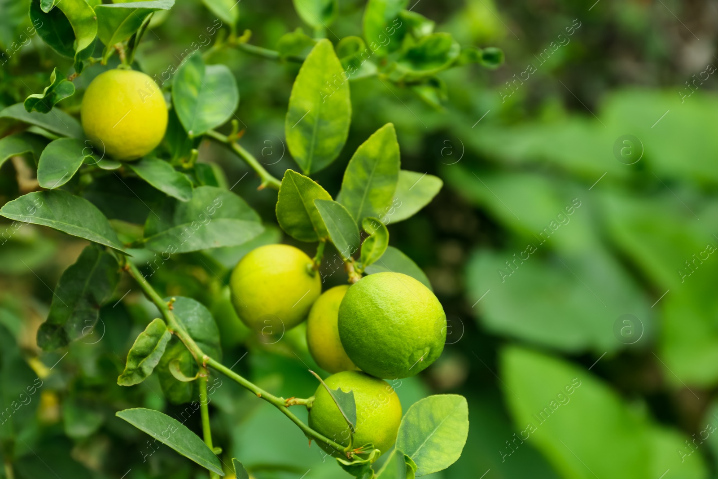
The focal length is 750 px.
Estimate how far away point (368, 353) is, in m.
0.299
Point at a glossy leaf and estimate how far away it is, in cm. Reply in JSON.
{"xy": [319, 111], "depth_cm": 34.9}
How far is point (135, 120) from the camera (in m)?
0.325
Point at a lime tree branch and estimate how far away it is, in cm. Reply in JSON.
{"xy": [220, 366], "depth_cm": 30.7}
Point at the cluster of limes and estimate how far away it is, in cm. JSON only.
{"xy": [346, 335], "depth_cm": 30.4}
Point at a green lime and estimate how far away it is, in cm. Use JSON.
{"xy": [391, 325], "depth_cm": 29.7}
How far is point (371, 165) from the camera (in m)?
0.332
